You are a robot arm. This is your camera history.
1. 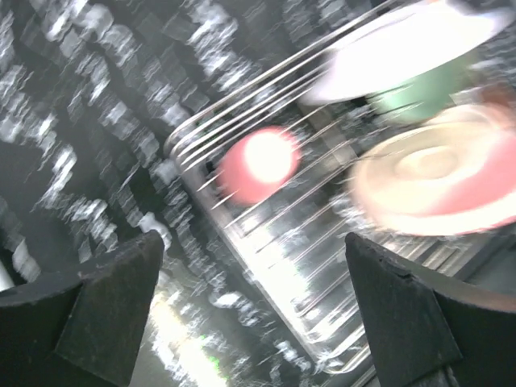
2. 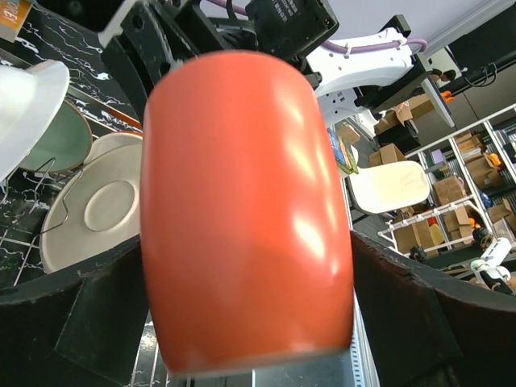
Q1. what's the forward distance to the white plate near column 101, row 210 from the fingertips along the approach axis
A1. The along-axis distance from the fingertips to the white plate near column 101, row 210 works out to 14.7 cm.

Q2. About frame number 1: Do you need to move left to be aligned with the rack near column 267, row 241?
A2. no

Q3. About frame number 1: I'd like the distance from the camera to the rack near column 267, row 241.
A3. The depth of the rack near column 267, row 241 is 43.9 cm.

